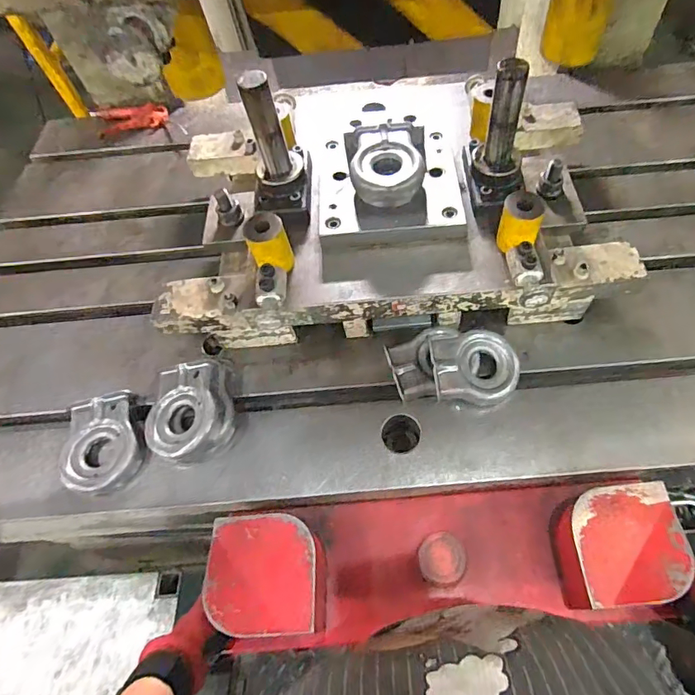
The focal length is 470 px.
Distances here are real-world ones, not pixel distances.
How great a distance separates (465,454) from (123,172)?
0.814 meters

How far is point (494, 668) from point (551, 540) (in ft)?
1.257

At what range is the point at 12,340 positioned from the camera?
756 millimetres

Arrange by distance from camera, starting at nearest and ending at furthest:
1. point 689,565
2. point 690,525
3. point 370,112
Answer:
point 689,565 → point 690,525 → point 370,112

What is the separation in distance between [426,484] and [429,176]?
0.422 meters

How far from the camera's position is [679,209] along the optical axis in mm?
679

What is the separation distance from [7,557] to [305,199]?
1.785m

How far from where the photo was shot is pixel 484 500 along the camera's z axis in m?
0.606

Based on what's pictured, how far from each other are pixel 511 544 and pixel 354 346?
1.087 feet

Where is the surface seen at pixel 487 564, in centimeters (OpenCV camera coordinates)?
(17.1, 26.0, 56.6)

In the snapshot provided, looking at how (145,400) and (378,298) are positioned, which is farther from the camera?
(145,400)

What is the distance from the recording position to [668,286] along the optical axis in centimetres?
66.8

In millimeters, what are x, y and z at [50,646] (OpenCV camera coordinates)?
(-510, 518, 898)

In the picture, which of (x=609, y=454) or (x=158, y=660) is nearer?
(x=158, y=660)

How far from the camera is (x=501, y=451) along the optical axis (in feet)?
1.970

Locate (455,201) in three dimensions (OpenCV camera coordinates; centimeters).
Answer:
(15.2, -20.3, 62.4)

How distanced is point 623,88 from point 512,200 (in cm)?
70.6

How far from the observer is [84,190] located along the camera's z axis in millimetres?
926

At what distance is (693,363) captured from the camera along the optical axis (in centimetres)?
60.1

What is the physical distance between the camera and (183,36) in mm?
368

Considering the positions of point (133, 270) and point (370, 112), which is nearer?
point (133, 270)

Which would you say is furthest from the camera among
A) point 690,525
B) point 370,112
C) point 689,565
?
point 370,112

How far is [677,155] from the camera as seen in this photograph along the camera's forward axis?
0.812 m
